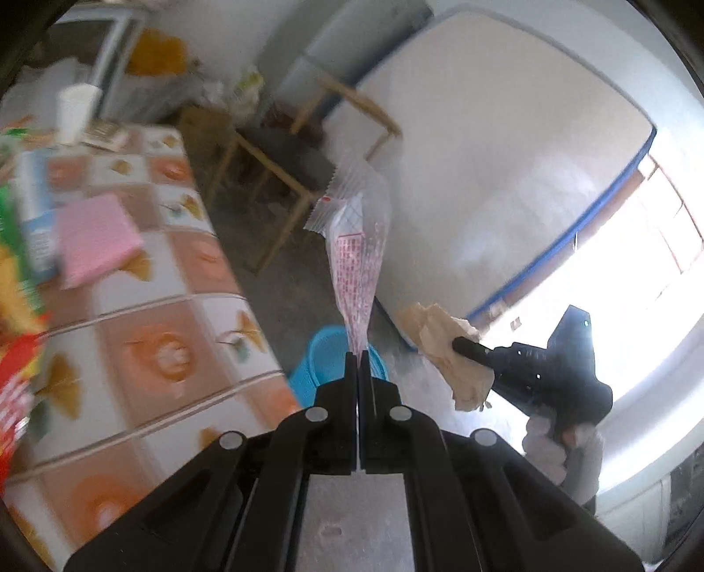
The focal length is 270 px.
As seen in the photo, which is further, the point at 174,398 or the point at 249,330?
the point at 249,330

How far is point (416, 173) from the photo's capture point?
3.934 ft

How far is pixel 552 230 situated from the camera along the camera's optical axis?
89.2cm

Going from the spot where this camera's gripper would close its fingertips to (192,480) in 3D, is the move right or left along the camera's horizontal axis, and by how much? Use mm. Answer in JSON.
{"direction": "left", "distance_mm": 42}

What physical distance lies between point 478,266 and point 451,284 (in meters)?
0.150

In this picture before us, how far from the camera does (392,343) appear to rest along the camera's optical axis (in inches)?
48.72

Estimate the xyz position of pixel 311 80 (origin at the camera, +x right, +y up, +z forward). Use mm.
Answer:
(-259, 1339, 1277)

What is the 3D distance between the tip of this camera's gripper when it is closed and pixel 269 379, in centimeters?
13.5

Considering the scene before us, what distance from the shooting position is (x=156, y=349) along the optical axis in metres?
0.170

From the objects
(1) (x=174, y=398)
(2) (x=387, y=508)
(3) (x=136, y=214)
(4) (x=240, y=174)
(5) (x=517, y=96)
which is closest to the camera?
(1) (x=174, y=398)

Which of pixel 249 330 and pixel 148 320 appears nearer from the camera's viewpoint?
pixel 148 320

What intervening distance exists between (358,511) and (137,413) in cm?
76.3

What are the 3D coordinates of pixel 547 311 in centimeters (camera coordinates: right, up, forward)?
(203.3, -15.9, 229.8)

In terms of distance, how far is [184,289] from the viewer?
8.66 inches

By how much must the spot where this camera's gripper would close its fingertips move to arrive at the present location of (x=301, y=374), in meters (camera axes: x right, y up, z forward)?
(-0.133, -0.169, 0.542)

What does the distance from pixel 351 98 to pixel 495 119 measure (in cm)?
70.2

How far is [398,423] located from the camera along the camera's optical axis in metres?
0.073

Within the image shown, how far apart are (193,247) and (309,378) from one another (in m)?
0.431

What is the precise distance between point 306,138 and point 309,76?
22.77 inches

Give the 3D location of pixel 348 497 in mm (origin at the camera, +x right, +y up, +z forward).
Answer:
(-13, -595, 637)

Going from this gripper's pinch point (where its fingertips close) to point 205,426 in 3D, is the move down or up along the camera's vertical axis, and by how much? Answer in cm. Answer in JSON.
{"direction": "down", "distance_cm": 6.1}

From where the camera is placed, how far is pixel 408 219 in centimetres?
124.3

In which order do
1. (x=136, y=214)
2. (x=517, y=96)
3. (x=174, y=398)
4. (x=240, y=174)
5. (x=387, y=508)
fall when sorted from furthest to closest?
(x=240, y=174) > (x=517, y=96) > (x=387, y=508) > (x=136, y=214) > (x=174, y=398)

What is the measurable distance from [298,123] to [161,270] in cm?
104.4

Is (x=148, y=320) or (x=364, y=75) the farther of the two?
(x=364, y=75)

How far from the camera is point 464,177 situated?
108.3cm

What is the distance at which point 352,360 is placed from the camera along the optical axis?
0.361 feet
